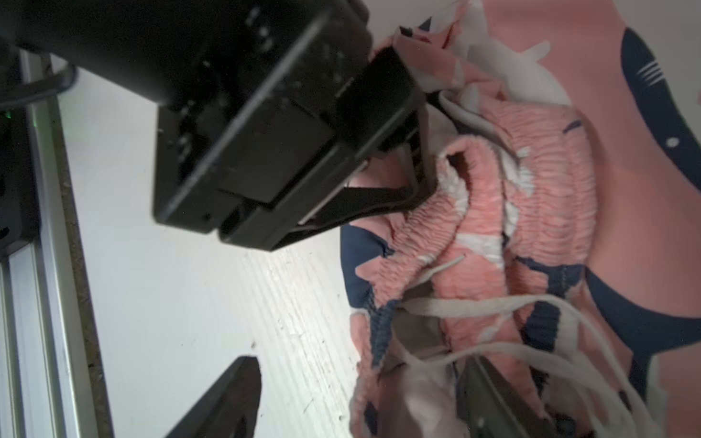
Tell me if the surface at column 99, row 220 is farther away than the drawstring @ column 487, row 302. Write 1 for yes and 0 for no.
1
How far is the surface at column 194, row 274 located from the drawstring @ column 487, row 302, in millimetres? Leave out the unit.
160
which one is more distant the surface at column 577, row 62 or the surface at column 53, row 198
surface at column 53, row 198
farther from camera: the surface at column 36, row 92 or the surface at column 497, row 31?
surface at column 36, row 92
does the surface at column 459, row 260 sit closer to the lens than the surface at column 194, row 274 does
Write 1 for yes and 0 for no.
1
